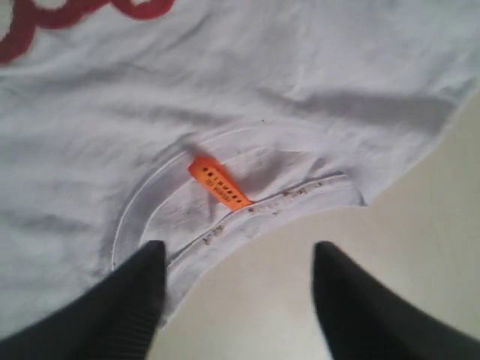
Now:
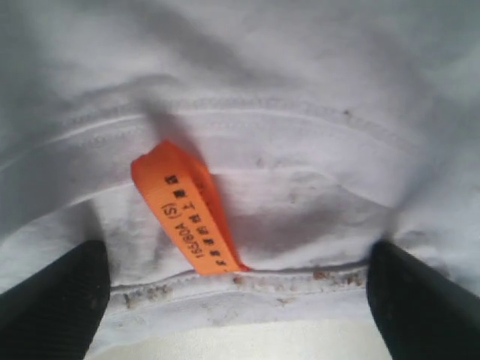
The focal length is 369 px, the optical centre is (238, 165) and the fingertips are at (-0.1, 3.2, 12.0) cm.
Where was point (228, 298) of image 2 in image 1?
[250, 221]
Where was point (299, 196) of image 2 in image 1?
[262, 161]
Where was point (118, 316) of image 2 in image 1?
[203, 251]
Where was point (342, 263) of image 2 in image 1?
[294, 184]
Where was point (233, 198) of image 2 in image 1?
[235, 173]
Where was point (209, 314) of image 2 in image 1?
[245, 233]
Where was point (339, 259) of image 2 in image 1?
[292, 183]
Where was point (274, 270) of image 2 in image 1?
[264, 198]
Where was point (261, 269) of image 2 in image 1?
[258, 200]
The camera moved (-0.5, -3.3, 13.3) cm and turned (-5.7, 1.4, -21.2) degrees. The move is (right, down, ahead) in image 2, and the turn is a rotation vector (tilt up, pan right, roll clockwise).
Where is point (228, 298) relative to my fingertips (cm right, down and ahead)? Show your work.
Match in image 1: (250, 221)
Lens distortion: small
With the camera's turn undone = (250, 221) rotated by (5.7, -1.4, 21.2) degrees = (227, 184)
Disparity in y = 184 − 298 = -114 px
Pixels from centre = 184 − 165 = 19 px
Depth = (focal length × move down − pixels from centre × move ahead) / disparity = (369 × (-3.3) − 19 × 13.3) / (-114) = (-1217.7 − 252.7) / (-114) = -1470.4 / (-114) = 12.9 cm
Right of the camera = (x − centre x) × depth / focal length = (228 − 238) × 12.9 / 369 = -0.3 cm
Down from the camera = (y − centre y) × depth / focal length = (298 − 165) × 12.9 / 369 = 4.6 cm
Offset = (right, down, depth) − fingertips = (-0.3, 4.6, 12.9) − (-0.1, 3.2, 12.0) = (-0.2, 1.4, 0.9) cm
Between the fingers? maybe
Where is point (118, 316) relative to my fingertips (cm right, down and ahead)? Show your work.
Match in image 1: (203, 251)
Lens distortion: small
With the camera's turn undone = (203, 251) rotated by (5.7, -1.4, 21.2) degrees = (173, 194)
Disparity in y = 194 − 316 = -122 px
Pixels from centre = 194 − 165 = 29 px
Depth = (focal length × move down − pixels from centre × move ahead) / disparity = (369 × (-3.3) − 29 × 13.3) / (-122) = (-1217.7 − 385.7) / (-122) = -1603.4 / (-122) = 13.1 cm
Right of the camera = (x − centre x) × depth / focal length = (118 − 238) × 13.1 / 369 = -4.3 cm
Down from the camera = (y − centre y) × depth / focal length = (316 − 165) × 13.1 / 369 = 5.4 cm
Offset = (right, down, depth) − fingertips = (-4.3, 5.4, 13.1) − (-0.1, 3.2, 12.0) = (-4.2, 2.2, 1.1) cm
Between the fingers? no
